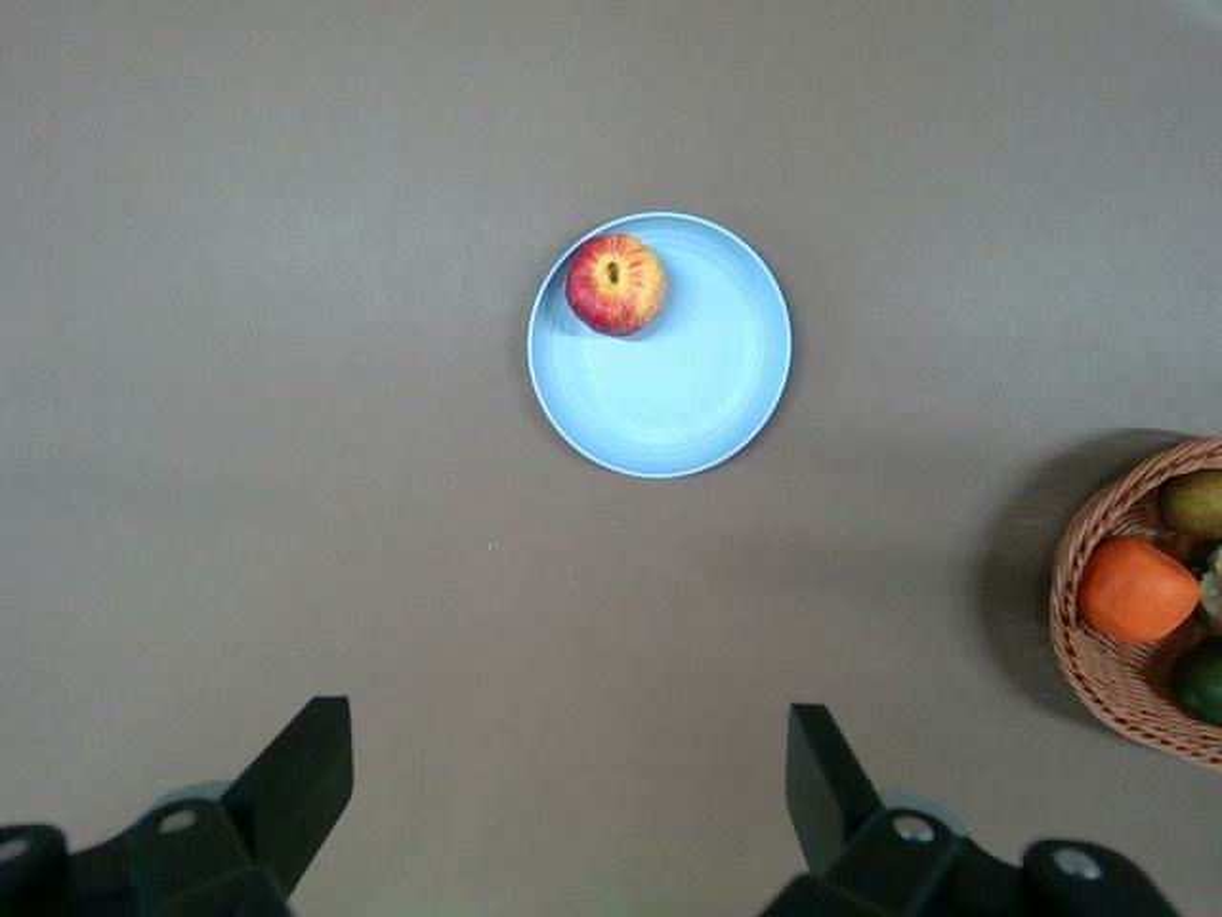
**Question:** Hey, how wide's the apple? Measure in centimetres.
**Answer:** 7.0 centimeters

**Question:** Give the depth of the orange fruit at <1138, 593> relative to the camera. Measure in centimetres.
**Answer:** 51.8 centimeters

